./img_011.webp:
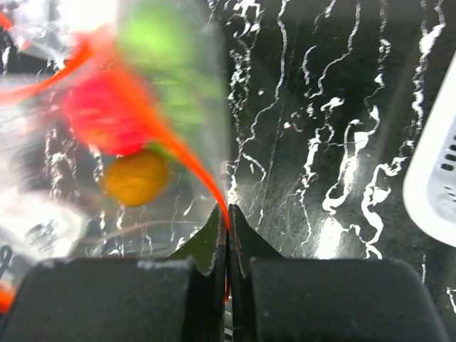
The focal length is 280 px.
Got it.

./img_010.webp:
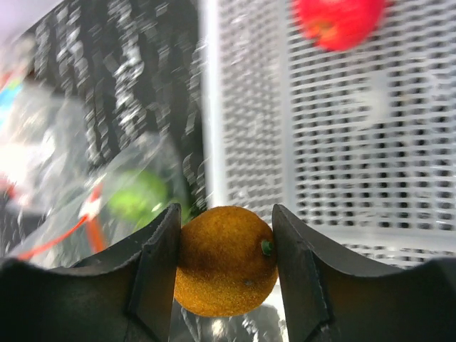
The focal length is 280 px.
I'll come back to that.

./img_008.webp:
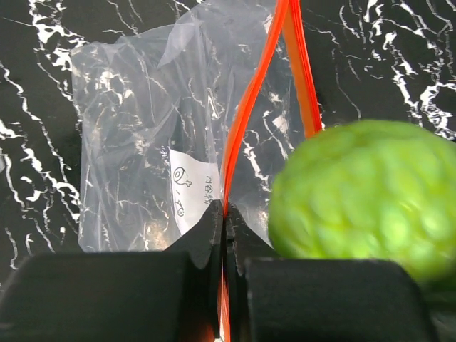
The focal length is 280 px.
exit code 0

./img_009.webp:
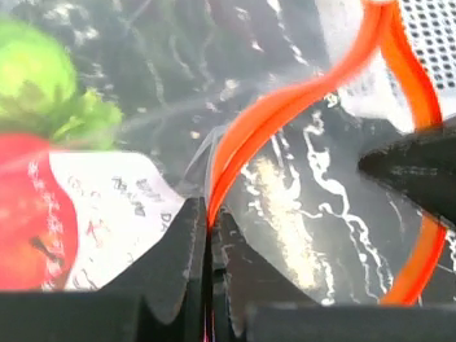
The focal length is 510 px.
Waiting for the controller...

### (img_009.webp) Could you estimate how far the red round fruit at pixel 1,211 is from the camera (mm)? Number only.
336

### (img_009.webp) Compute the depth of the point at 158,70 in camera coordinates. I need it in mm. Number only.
418

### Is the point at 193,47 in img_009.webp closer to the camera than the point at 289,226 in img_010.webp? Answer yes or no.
No

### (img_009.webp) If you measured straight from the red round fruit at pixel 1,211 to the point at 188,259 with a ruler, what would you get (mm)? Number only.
279

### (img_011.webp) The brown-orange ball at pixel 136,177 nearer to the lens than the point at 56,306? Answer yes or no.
No

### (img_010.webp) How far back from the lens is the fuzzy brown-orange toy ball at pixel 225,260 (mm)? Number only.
111

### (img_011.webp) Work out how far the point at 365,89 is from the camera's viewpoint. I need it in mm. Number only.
286

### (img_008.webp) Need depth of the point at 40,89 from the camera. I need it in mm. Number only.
303

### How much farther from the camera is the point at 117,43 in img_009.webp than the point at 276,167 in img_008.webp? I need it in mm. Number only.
99

